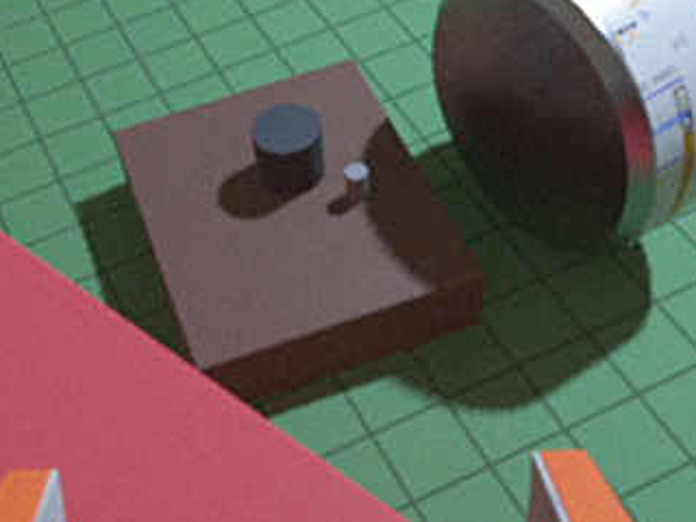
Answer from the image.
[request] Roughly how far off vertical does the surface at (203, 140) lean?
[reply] 90 deg.
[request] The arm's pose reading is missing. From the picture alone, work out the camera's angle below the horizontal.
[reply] 50 deg.
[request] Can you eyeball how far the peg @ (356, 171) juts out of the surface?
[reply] 1.0 centimeters.
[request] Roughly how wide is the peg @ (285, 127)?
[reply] 2.0 centimeters.
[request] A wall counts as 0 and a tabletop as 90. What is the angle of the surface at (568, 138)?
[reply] 0 deg.
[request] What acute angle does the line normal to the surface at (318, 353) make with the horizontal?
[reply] 0 deg.
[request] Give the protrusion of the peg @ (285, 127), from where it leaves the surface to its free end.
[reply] 1.7 centimeters.
